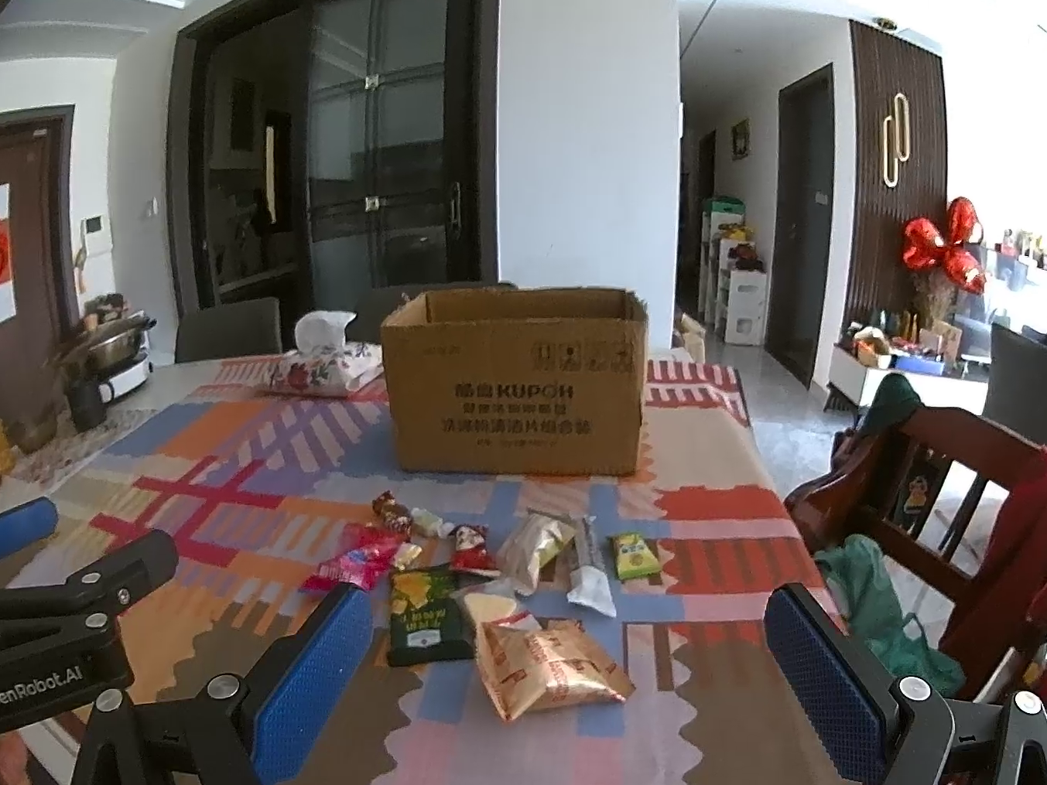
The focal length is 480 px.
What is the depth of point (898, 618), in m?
0.411
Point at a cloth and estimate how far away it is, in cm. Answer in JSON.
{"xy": [200, 499], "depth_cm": 39.4}
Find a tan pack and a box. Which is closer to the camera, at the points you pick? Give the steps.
Tan pack: at (548, 669), depth ≈ 21.8 cm
Box: at (517, 406), depth ≈ 41.4 cm
Comparison: 21.8 < 41.4
Answer: tan pack
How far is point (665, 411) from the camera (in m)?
0.586
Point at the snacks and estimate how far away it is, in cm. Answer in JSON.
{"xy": [486, 592], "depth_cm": 29.5}
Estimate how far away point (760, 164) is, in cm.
322.8
